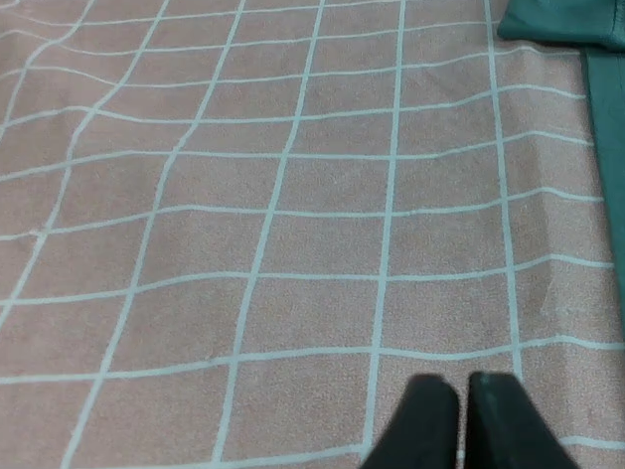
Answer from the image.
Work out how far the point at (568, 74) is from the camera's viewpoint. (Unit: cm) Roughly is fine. 41 cm.
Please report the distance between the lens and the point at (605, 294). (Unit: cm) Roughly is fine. 30 cm.
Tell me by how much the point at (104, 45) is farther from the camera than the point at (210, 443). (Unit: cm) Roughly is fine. 22 cm.
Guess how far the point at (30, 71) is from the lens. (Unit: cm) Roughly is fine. 47 cm.
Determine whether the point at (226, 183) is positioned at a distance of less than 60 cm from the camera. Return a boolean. True
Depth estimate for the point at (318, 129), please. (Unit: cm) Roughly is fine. 40 cm.
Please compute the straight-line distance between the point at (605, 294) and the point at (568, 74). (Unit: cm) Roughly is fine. 15 cm.
